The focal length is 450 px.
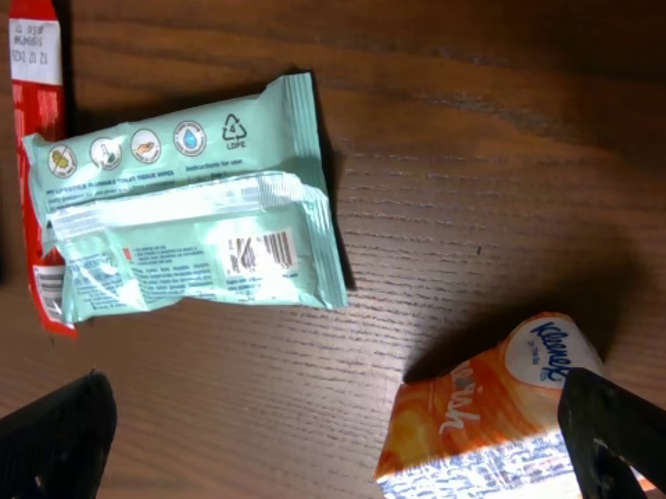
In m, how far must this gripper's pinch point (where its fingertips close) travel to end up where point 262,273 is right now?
0.083

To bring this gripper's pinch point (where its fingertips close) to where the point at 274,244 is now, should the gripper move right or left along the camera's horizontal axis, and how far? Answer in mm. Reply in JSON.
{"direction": "left", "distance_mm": 21}

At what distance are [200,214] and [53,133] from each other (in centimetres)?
8.3

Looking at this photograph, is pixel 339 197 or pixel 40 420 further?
pixel 339 197

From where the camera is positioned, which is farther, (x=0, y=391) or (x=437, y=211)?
(x=0, y=391)

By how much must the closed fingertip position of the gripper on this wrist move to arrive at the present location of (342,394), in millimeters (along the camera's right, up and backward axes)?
(5, -28, -99)

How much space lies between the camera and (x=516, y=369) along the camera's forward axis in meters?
0.135

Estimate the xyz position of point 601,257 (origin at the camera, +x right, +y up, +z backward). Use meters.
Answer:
(0.088, -0.003, -0.147)

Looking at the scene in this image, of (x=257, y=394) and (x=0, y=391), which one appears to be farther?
(x=0, y=391)

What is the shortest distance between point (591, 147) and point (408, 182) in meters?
0.058

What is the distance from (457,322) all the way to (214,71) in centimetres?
13.3

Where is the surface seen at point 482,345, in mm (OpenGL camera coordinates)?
(56, -36, -169)

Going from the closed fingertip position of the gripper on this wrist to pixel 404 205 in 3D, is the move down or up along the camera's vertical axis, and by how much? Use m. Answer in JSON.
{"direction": "up", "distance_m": 0.050}

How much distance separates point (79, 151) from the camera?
17.2 cm

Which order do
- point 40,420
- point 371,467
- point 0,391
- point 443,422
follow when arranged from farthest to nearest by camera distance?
point 0,391 > point 371,467 > point 443,422 > point 40,420

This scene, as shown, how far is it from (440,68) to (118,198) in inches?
5.01

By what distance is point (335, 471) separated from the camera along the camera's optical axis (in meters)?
0.207

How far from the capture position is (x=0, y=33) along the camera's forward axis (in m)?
0.198

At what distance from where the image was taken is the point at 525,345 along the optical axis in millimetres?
143

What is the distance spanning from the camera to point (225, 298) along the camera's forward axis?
0.578ft

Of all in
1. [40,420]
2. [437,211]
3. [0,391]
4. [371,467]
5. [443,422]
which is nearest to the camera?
[40,420]

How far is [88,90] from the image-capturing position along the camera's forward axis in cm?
19.1

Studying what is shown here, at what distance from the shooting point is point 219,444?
0.225m

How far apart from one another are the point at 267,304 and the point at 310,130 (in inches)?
2.67

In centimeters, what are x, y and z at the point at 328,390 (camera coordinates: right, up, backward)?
(-0.2, -6.1, -19.6)

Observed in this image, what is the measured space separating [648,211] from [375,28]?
10.5 centimetres

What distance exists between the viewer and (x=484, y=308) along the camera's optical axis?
6.48 inches
